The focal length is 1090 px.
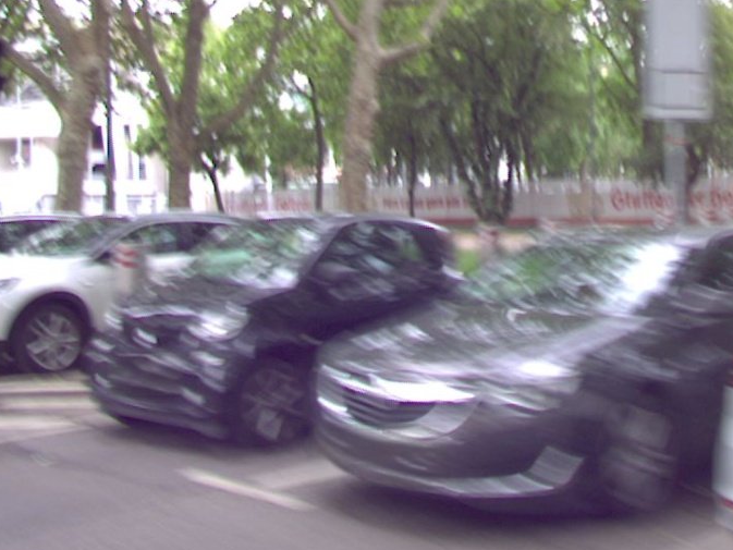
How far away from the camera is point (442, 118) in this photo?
48.0 m

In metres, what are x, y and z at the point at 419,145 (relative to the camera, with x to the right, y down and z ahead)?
(2.64, -6.15, 52.16)

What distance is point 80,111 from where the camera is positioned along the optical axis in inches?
758

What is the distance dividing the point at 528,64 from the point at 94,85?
30617 mm

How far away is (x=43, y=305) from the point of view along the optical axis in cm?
1077

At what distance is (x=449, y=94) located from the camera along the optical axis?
45510 millimetres

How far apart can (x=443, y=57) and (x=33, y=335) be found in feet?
127

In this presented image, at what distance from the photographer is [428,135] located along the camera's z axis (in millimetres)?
55564

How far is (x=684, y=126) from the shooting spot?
3894 centimetres

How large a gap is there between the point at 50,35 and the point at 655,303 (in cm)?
4444

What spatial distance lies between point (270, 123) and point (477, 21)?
13.8 meters

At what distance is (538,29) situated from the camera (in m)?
41.0

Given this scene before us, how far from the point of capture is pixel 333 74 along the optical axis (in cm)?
6126

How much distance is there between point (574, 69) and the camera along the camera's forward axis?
182 ft

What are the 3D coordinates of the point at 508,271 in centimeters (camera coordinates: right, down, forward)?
(81, -2, 614)

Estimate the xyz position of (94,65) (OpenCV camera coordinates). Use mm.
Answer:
(-4708, -3586, 19188)

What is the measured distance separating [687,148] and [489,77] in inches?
400

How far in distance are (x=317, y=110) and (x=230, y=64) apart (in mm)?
5003
